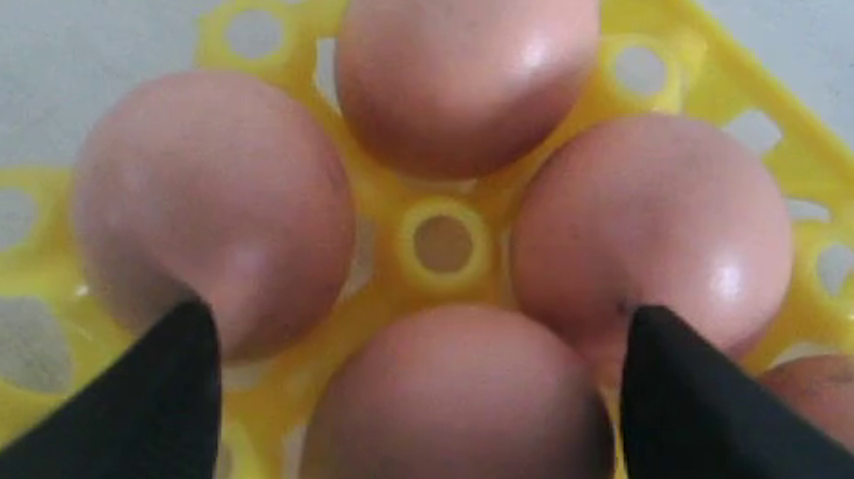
lateral gap to the brown egg near (452, 474) - 0.2cm right.
